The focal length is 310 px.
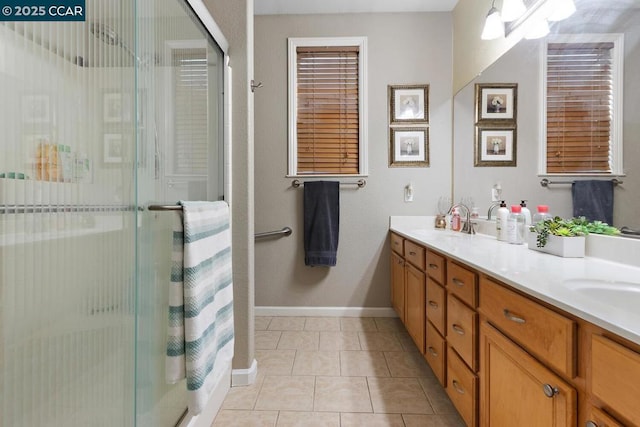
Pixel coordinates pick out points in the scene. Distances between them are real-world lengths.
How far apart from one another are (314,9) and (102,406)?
2.92m

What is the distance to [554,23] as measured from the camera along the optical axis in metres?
1.54

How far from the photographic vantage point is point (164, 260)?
1056 mm

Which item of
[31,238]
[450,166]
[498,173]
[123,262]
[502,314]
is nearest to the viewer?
[31,238]

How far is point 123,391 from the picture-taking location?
853mm

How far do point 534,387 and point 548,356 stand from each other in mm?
121

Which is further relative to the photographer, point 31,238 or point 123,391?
point 123,391

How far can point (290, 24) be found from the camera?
2691 mm

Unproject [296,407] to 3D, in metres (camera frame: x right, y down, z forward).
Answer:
(-0.12, 0.97, 1.55)

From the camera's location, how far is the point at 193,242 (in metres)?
1.03

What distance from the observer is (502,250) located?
1527 millimetres

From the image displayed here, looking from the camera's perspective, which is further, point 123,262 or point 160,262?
point 160,262

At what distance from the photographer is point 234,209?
1729mm

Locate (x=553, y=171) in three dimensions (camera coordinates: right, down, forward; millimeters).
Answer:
(1207, -217, 1612)

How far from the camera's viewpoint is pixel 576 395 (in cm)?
72

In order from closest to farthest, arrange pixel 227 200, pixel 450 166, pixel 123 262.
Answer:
pixel 123 262 → pixel 227 200 → pixel 450 166

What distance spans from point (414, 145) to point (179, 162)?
81.4 inches

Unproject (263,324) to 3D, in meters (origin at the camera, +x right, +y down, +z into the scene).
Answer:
(-0.47, 0.93, 2.60)

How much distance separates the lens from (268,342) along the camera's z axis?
2.27m

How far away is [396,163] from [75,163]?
2370 mm

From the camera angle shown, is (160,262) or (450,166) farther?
(450,166)

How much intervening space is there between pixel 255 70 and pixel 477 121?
188cm

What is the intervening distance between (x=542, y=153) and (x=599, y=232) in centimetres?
53
